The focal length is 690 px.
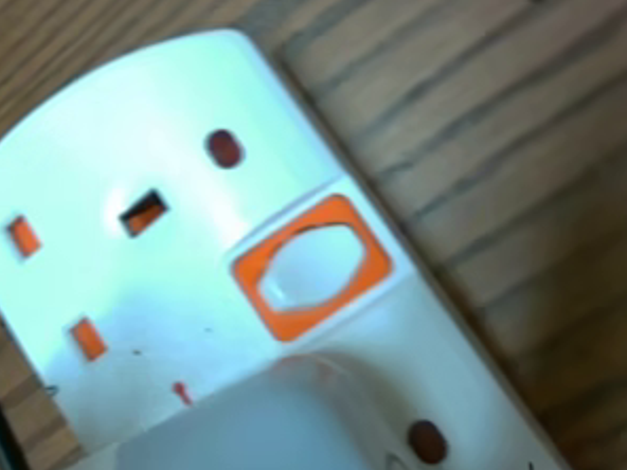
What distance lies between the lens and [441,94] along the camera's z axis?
0.127 metres

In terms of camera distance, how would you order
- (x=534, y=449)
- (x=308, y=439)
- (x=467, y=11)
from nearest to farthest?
(x=308, y=439) < (x=534, y=449) < (x=467, y=11)

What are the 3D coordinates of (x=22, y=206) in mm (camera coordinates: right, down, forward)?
(-52, -5, 118)

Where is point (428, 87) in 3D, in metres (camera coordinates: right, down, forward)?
(0.020, -0.026, 0.128)

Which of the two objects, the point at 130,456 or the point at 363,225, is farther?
the point at 363,225

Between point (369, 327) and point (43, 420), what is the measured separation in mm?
85

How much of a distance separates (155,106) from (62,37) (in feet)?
0.154

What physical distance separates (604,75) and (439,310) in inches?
1.90

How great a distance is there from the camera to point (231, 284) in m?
0.109

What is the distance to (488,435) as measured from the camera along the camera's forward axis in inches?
4.14

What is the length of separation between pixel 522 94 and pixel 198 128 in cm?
5.5

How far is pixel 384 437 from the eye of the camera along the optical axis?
0.286 feet

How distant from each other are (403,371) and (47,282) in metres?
0.063

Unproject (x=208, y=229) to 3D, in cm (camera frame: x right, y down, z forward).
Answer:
(-1.7, -0.1, 11.0)

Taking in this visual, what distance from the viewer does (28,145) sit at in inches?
4.60

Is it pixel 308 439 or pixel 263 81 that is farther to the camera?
pixel 263 81

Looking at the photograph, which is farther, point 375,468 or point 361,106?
point 361,106

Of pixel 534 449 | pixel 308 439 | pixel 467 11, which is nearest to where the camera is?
pixel 308 439

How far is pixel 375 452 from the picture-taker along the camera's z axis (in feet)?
0.267

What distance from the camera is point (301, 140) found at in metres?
0.112

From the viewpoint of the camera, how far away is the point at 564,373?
4.83 inches

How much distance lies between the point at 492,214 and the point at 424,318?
28 millimetres

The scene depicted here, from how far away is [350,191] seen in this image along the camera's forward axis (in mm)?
111
